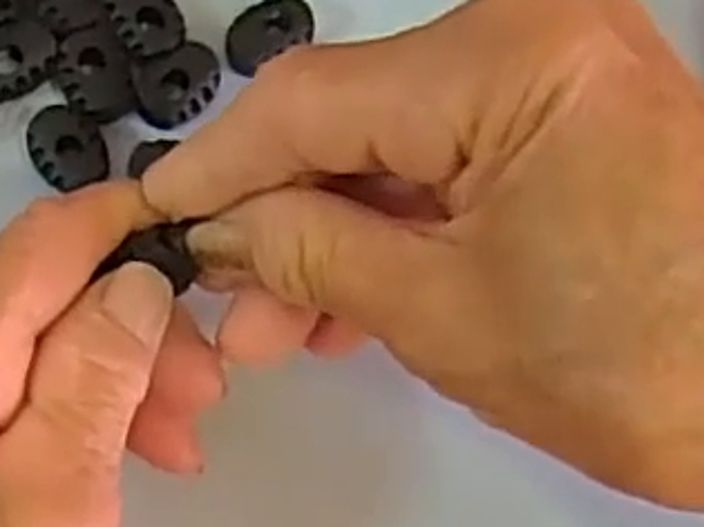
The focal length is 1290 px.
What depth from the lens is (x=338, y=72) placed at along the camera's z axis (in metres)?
0.216

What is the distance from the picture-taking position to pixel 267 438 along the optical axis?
282mm

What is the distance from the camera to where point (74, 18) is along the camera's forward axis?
11.87 inches

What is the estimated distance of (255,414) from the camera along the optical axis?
281 millimetres

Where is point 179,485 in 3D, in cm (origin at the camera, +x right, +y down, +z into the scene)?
(-3.7, 4.8, 27.4)

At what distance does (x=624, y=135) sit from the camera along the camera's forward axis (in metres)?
0.198

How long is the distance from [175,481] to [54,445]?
5.4 cm

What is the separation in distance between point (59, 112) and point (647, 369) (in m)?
0.158

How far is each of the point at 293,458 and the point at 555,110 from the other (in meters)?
0.116

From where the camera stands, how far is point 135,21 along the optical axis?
30.6 cm

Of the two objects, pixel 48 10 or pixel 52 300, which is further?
pixel 48 10

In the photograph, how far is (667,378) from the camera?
19.3cm

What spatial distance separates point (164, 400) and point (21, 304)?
0.047 m

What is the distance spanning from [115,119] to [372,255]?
0.103 meters

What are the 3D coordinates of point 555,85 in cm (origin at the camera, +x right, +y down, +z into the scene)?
(2.9, -2.6, 19.8)

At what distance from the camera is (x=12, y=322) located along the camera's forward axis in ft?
0.752

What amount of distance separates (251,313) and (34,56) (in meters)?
0.093

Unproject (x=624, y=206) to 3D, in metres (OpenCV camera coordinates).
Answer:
(0.038, -0.008, 0.194)

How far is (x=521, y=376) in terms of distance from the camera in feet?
0.669
